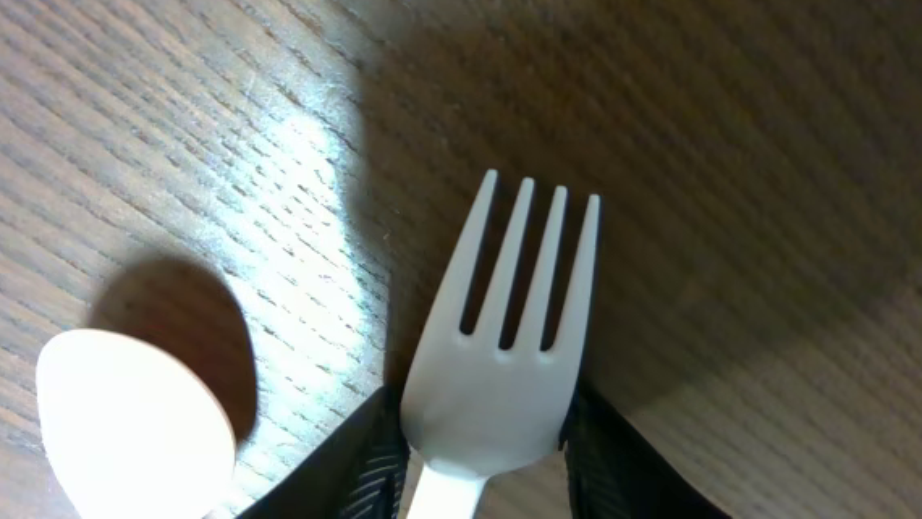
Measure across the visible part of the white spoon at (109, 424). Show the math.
Physical size ≈ 3.3 cm
Endpoints: (41, 424), (230, 424)
Apparent size = 230 − 41 = 189 px
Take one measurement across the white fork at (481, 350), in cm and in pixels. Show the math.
Physical size ≈ 2.6 cm
Endpoints: (422, 335), (577, 376)
Apparent size = √((577 − 422)² + (376 − 335)²) = 160 px
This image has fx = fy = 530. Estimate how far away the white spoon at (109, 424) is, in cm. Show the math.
Depth = focal length × physical size / apparent size = 530 × 3.3 / 189 = 9.3 cm
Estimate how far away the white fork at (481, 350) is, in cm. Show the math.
Depth = focal length × physical size / apparent size = 530 × 2.6 / 160 = 8.6 cm
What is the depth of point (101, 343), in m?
0.082
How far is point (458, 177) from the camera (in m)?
0.076
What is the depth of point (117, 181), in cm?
7.9
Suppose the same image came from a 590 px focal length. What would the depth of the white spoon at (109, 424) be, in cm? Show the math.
Depth = focal length × physical size / apparent size = 590 × 3.3 / 189 = 10.3 cm
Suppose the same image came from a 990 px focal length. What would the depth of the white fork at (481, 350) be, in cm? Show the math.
Depth = focal length × physical size / apparent size = 990 × 2.6 / 160 = 16.1 cm
